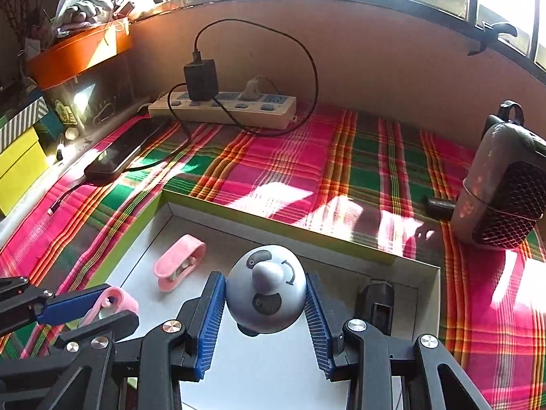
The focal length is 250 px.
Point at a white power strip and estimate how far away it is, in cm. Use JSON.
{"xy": [273, 112], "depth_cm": 32.5}
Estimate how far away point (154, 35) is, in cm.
38.5
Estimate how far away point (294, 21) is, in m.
0.31
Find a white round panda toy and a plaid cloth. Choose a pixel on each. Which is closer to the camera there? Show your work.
White round panda toy: pixel (266, 283), depth: about 10.4 cm
Plaid cloth: pixel (353, 176), depth: about 26.8 cm
Depths: 10.4 < 26.8
Closer to the camera: white round panda toy
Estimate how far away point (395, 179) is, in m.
0.26
